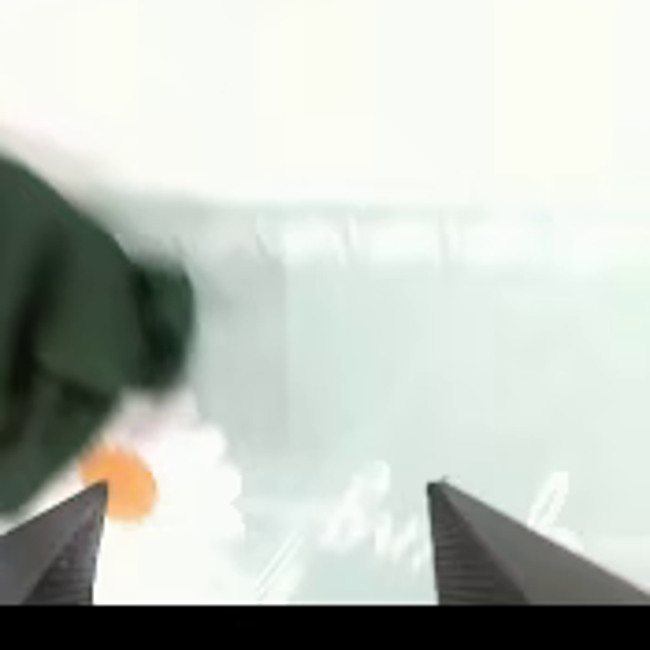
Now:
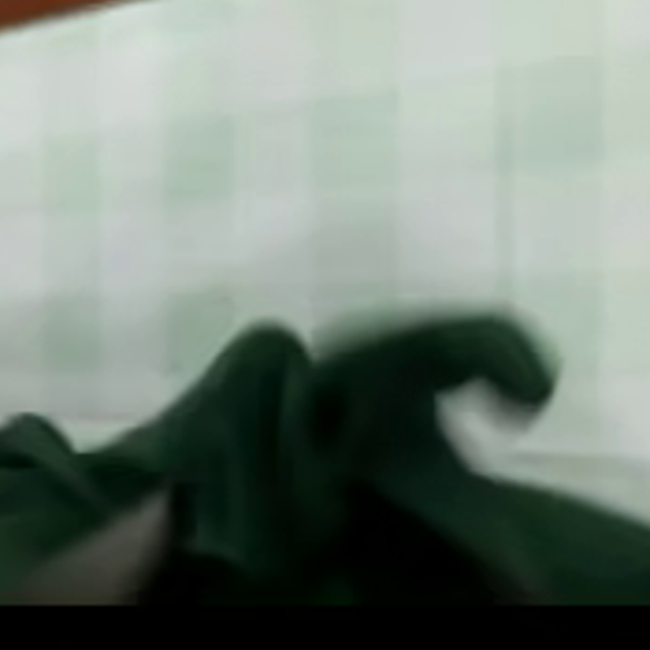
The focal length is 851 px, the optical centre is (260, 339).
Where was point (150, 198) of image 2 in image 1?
out of view
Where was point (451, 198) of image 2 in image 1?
out of view
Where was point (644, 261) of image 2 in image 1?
out of view
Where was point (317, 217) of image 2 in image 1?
out of view
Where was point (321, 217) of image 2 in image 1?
out of view
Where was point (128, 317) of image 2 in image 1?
out of view
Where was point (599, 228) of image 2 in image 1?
out of view
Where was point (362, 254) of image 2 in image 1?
out of view
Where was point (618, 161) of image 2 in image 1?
out of view
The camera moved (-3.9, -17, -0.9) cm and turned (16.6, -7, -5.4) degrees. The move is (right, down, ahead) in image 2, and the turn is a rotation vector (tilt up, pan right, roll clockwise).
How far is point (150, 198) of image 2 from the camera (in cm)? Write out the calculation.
Match in image 1: out of view, so can't triangulate
Depth by eye ~ 40.6 cm
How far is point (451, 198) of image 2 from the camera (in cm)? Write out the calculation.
Match in image 1: out of view, so can't triangulate
Depth by eye ~ 33.6 cm
